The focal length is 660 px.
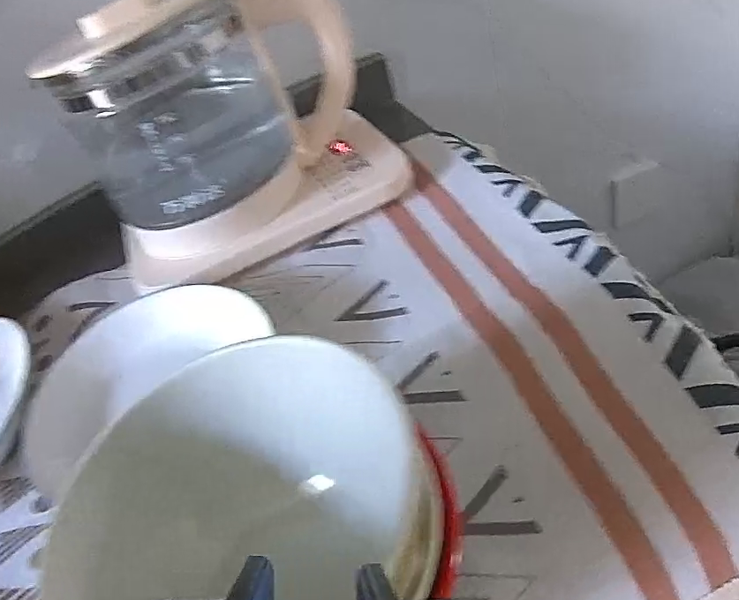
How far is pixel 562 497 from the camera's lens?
290mm

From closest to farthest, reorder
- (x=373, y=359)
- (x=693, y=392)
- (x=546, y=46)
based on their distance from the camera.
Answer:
(x=693, y=392) < (x=373, y=359) < (x=546, y=46)

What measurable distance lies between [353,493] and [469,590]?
74 millimetres

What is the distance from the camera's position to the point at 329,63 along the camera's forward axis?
1.508 feet

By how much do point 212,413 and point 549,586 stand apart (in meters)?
0.17

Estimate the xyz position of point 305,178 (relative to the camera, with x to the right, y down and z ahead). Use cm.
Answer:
(-4.9, -9.5, 50.5)

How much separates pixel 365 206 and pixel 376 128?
100 millimetres

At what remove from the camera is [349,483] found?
25.3 centimetres

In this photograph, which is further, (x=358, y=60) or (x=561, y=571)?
(x=358, y=60)

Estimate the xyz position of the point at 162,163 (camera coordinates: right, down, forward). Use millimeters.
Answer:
(-133, -93, 412)

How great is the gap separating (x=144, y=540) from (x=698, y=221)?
964 mm

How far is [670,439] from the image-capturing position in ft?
0.97

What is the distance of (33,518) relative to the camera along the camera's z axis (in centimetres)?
35.5

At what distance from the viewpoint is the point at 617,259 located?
38.8 centimetres

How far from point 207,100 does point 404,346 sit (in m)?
0.20

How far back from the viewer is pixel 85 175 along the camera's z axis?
0.57 meters

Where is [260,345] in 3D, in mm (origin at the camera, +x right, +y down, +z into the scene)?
(-43, 18, 256)

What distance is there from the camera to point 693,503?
0.27 metres

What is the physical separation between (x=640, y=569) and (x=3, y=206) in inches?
23.19

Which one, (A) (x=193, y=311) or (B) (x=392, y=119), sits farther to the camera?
(B) (x=392, y=119)

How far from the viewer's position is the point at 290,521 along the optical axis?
26.2 cm

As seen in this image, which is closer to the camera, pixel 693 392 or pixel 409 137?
pixel 693 392

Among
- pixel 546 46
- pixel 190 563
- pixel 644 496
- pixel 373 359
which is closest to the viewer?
pixel 190 563
